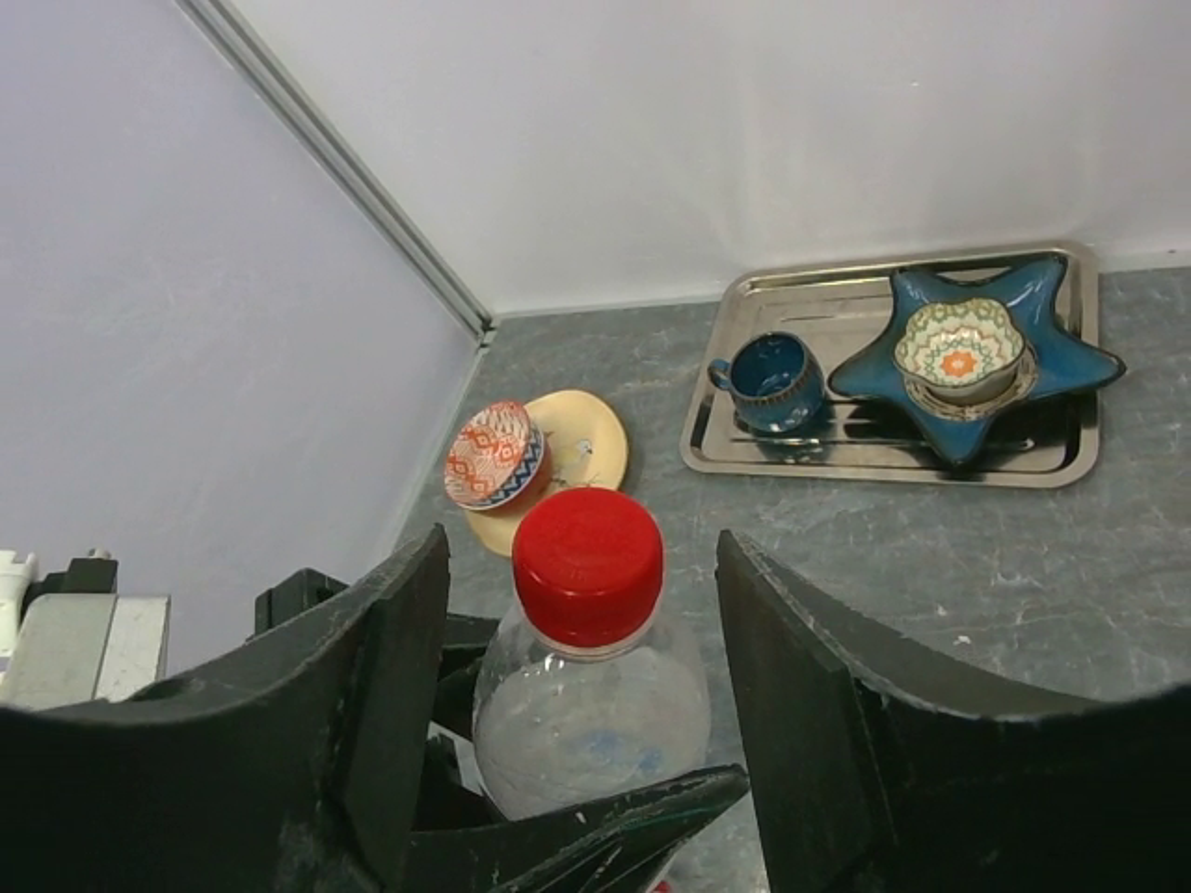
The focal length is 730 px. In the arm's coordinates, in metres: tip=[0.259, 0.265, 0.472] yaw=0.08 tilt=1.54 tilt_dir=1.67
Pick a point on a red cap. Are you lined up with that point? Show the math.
Red cap: pixel (588, 553)
Going straight down, the gripper lands at: (587, 554)
Offset right in the image ≈ 0.000 m
Offset up in the image ≈ 0.001 m
Image right, in the arm's axes = (cos(yaw), sin(yaw)) = (cos(0.08), sin(0.08)) = (0.997, 0.080)
Image up, in the arm's axes = (-sin(yaw), cos(yaw)) = (-0.080, 0.997)
Move = offset right × image right + offset up × image up = 0.000 × (0.997, 0.080) + 0.001 × (-0.080, 0.997) = (0.000, 0.001) m
Target = tip + move = (0.259, 0.265) + (0.000, 0.001) = (0.259, 0.266) m
Length of the move = √(0.000² + 0.001²) = 0.001 m
Lined up (within 0.02 m)? 0.001 < 0.02, so yes
